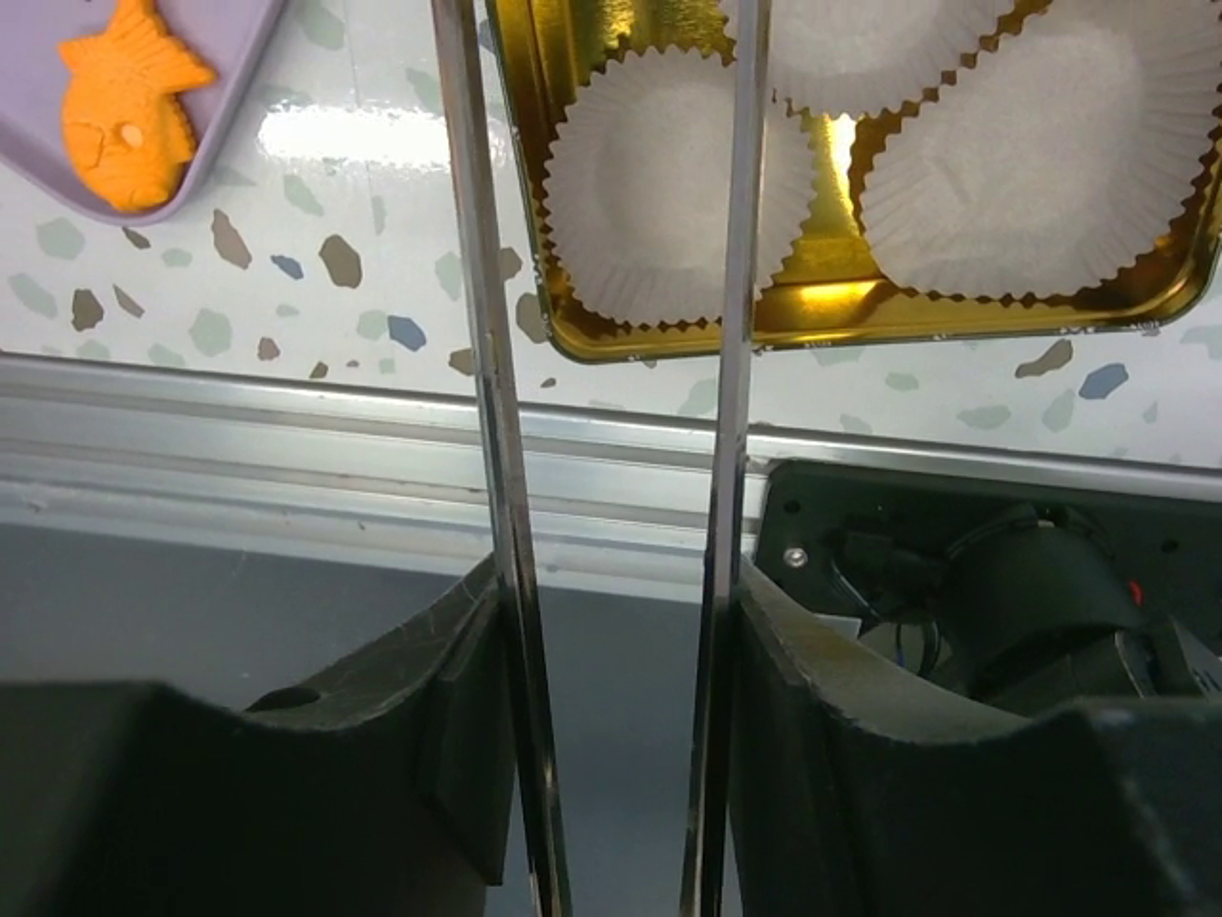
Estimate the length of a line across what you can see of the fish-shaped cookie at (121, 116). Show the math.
Real span: about 5.1 cm
Opposite edges: (69, 159), (195, 56)
Apparent span = sqrt((195 - 69)^2 + (159 - 56)^2) = 163 px
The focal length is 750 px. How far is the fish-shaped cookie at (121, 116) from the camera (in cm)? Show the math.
Depth = focal length * real span / apparent span = 750 * 5.1 / 163 = 23.5 cm
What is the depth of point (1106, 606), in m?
0.249
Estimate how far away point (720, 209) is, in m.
0.232
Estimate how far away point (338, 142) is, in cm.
23.8
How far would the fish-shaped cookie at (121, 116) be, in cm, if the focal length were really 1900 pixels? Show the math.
Depth = focal length * real span / apparent span = 1900 * 5.1 / 163 = 59.4 cm
